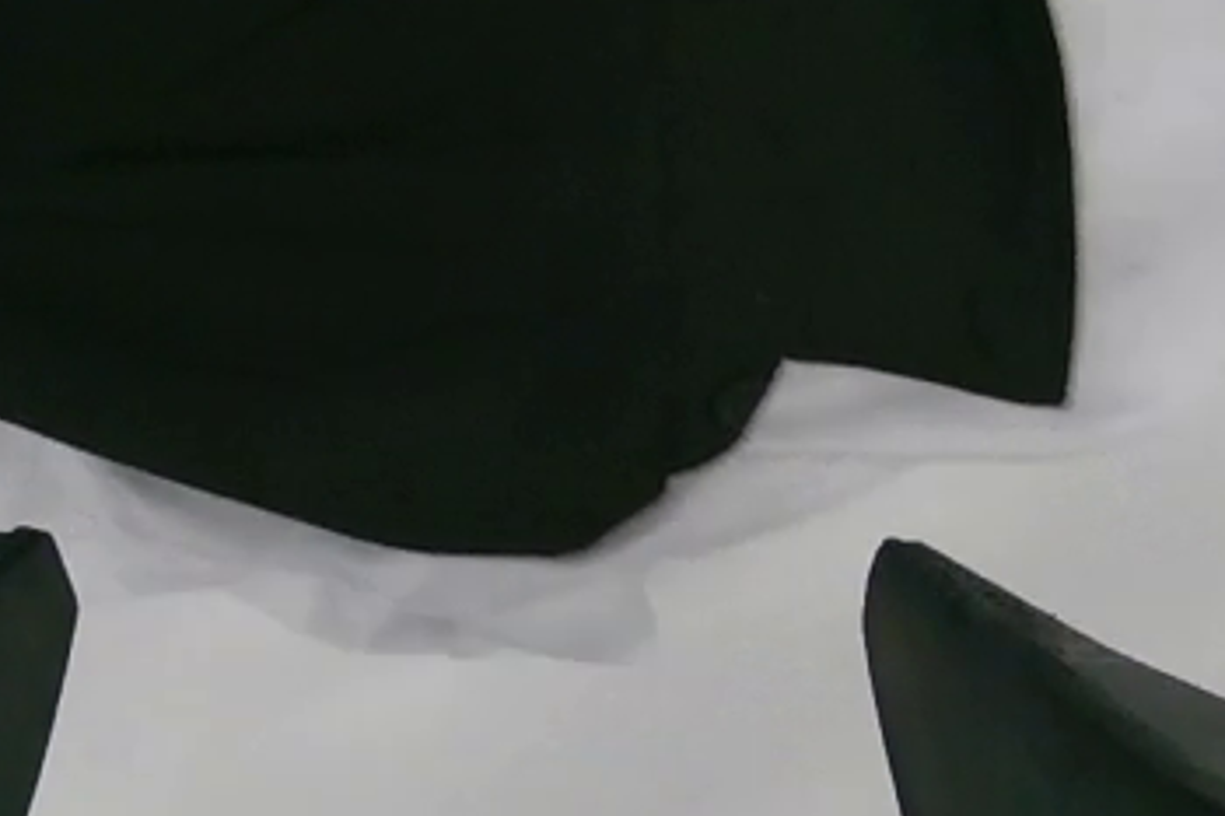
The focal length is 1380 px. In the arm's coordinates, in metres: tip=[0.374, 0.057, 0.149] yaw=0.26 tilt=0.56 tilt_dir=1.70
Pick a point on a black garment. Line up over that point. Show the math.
Black garment: pixel (250, 15)
Spot straight below the gripper: (442, 325)
Offset right in the picture ≈ -0.029 m
Offset up in the picture ≈ 0.053 m
Picture right, in the arm's axes = (cos(yaw), sin(yaw)) = (cos(0.26), sin(0.26)) = (0.966, 0.257)
Picture up, in the arm's axes = (-sin(yaw), cos(yaw)) = (-0.257, 0.966)
Move = offset right × picture right + offset up × picture up = -0.029 × (0.966, 0.257) + 0.053 × (-0.257, 0.966) = (-0.042, 0.044) m
Target = tip + move = (0.374, 0.057) + (-0.042, 0.044) = (0.332, 0.101) m
Distance to move = √((-0.042)² + 0.044²) = 0.061 m
Lined up already (within 0.02 m)? 0.061 ≥ 0.02, so no
